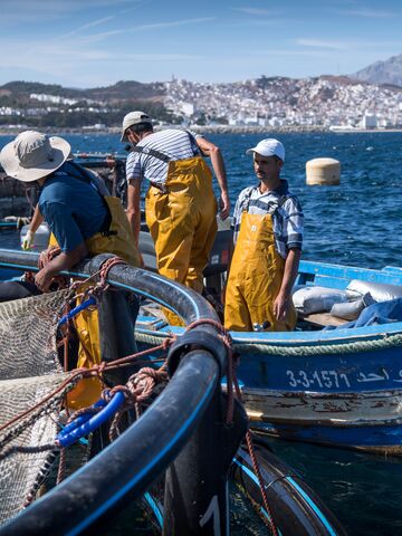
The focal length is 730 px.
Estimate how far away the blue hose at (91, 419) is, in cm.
215.6
